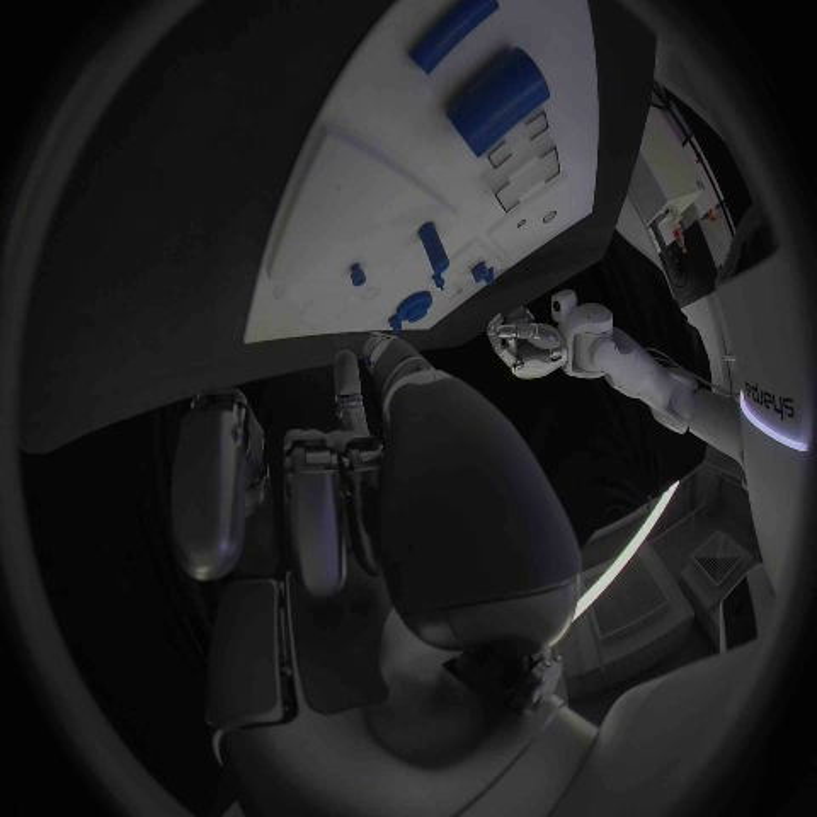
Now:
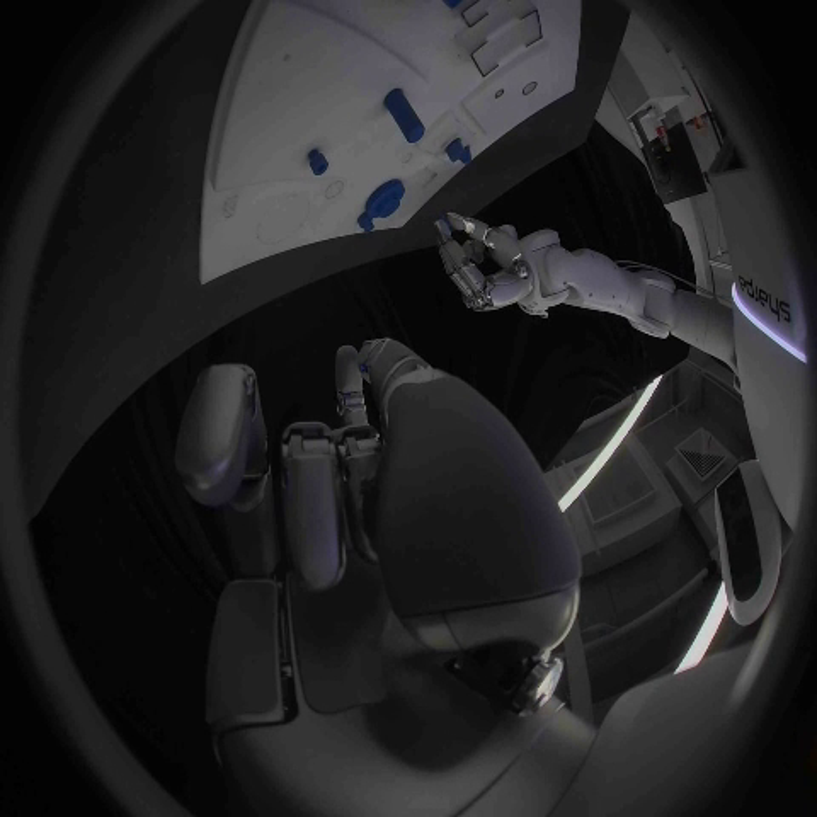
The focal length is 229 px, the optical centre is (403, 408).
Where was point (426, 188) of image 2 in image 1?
[452, 300]
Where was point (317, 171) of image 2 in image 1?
[356, 282]
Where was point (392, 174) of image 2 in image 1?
[422, 287]
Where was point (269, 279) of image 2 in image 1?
[304, 354]
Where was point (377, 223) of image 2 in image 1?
[405, 325]
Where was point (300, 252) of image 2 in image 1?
[335, 337]
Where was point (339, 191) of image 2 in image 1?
[374, 295]
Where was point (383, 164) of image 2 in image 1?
[414, 279]
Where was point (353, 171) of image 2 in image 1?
[387, 281]
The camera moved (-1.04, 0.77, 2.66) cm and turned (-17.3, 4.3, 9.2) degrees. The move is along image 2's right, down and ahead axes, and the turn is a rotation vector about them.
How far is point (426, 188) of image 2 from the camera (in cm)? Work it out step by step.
In image 1: (452, 300)
Lens distortion: too large to triangulate
Depth by eye ≈ 31.7 cm
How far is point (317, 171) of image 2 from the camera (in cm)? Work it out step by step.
In image 1: (356, 282)
Lens distortion: too large to triangulate
Depth by eye ≈ 13.0 cm
